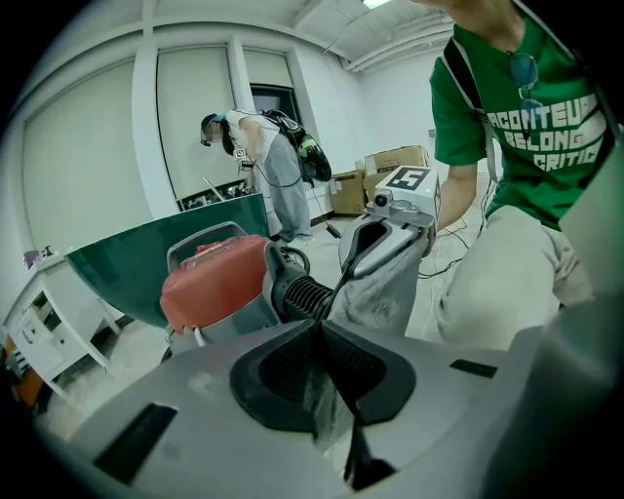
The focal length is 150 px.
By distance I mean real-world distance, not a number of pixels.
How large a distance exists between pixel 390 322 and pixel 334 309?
69mm

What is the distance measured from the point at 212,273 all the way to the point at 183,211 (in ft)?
1.92

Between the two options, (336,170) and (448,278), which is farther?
(336,170)

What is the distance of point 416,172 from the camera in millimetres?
181

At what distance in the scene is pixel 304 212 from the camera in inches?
46.32

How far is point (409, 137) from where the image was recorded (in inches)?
73.10

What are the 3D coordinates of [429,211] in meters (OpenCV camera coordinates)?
(0.149, -0.050, 0.161)

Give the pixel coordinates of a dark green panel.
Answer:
(128, 273)

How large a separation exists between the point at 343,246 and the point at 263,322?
0.479 ft

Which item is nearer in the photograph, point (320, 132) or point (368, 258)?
point (368, 258)

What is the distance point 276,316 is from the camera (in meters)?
0.18

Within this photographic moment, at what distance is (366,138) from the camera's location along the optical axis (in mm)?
2090

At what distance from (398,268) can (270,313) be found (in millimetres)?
167

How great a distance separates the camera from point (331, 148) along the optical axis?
5.650 feet

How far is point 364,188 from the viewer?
1427mm

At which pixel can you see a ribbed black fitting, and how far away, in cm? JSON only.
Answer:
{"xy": [303, 295], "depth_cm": 15.2}

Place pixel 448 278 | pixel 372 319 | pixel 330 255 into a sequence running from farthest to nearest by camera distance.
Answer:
1. pixel 330 255
2. pixel 448 278
3. pixel 372 319

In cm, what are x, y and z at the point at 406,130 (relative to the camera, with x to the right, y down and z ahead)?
(151.0, -198.0, 181.9)

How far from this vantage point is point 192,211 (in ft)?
1.73
